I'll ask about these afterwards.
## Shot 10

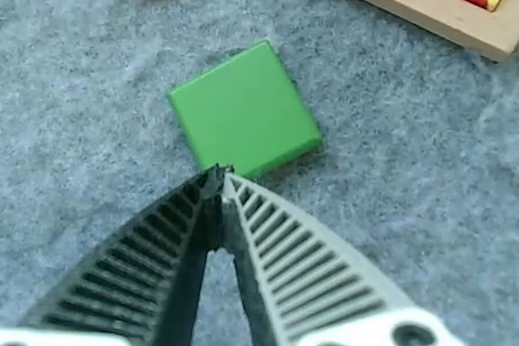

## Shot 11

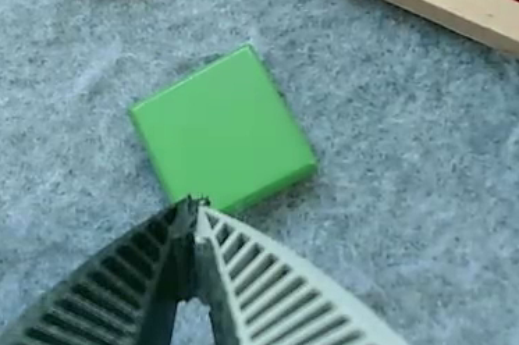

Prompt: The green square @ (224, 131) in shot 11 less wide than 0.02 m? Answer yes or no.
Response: no

